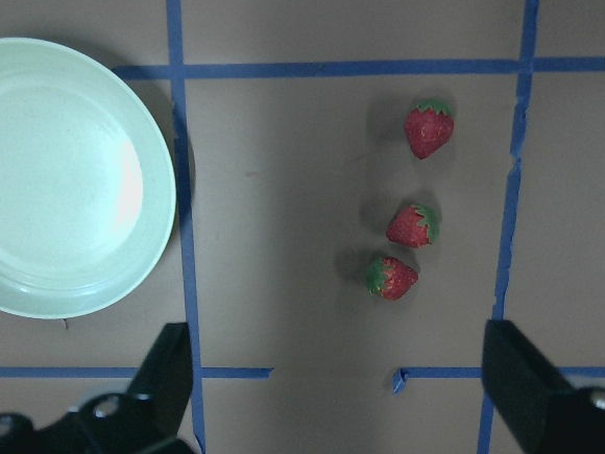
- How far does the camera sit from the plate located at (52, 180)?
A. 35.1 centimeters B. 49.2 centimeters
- A
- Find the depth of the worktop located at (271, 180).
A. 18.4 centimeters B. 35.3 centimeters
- B
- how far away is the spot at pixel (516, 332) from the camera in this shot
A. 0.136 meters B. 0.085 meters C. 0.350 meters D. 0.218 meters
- A
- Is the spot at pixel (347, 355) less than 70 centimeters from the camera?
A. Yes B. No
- A
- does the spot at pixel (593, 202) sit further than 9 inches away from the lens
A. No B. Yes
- B
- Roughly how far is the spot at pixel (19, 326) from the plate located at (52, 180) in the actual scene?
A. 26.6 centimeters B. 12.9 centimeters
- B
